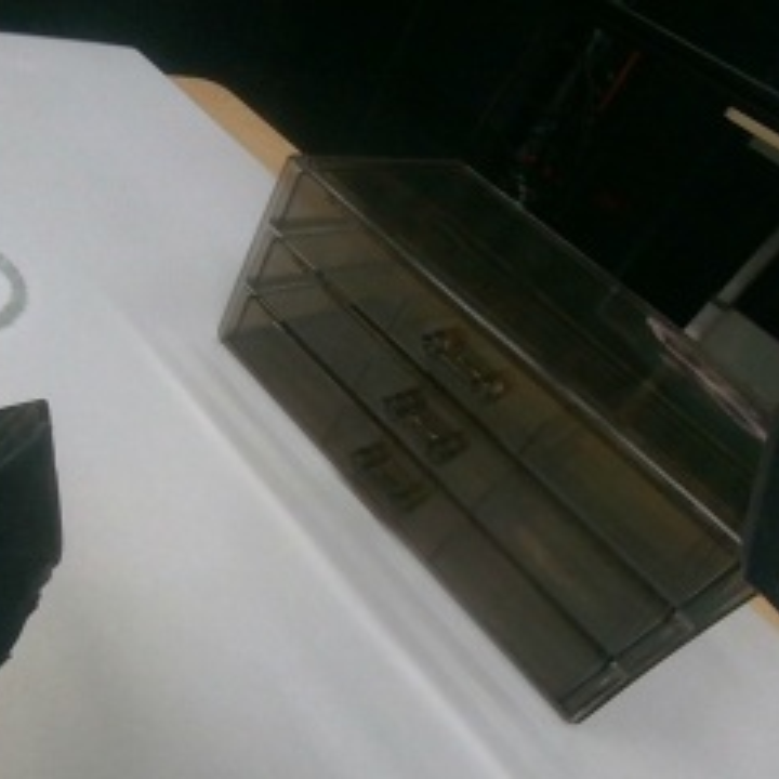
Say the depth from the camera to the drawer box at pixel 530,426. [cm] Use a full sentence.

The distance from the camera to the drawer box at pixel 530,426 is 25.3 cm.

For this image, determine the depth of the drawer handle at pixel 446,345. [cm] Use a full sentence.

The drawer handle at pixel 446,345 has a depth from the camera of 26.8 cm.

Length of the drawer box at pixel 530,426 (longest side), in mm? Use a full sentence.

From one end to the other, the drawer box at pixel 530,426 is roughly 231 mm.

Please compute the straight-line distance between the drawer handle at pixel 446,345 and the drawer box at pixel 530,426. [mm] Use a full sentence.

The distance from the drawer handle at pixel 446,345 to the drawer box at pixel 530,426 is 43 mm.

